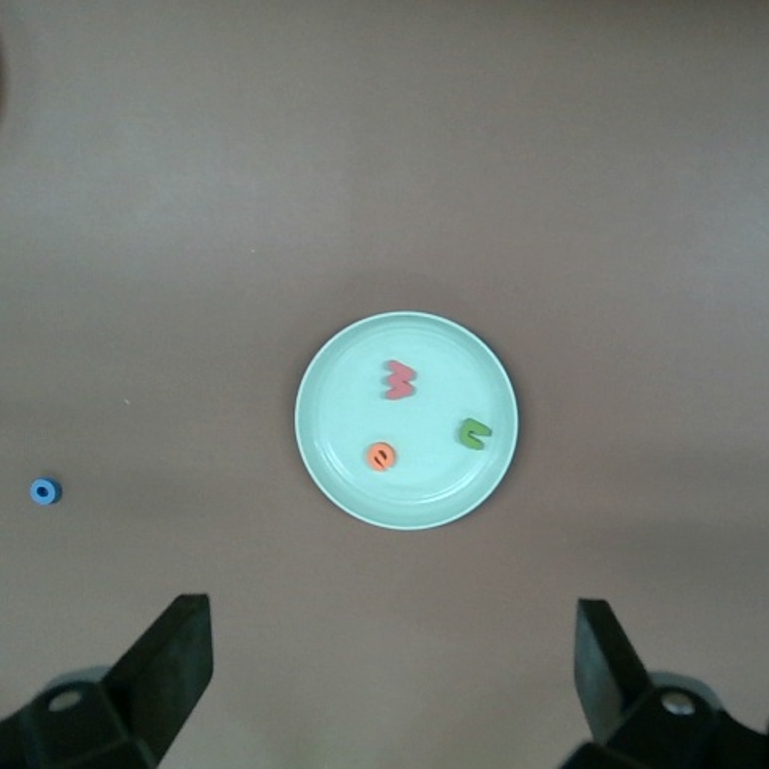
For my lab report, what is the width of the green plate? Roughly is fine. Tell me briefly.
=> Width-wise, the green plate comes in at 0.20 m.
